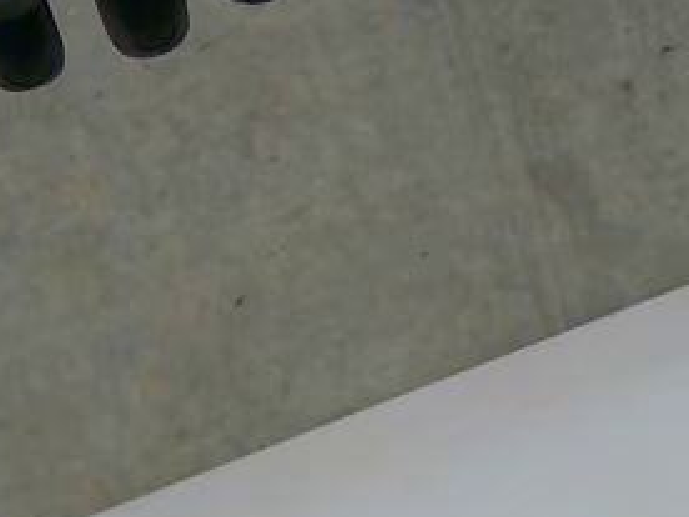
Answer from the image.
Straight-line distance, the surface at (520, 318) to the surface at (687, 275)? approx. 13.4 cm
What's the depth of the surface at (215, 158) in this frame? approx. 66.4 cm
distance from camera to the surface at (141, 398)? approx. 66.6 cm
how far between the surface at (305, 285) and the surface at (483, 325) approx. 13.0 cm
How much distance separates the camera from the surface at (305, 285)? approx. 67.7 cm
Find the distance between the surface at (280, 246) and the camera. approx. 67.3 cm
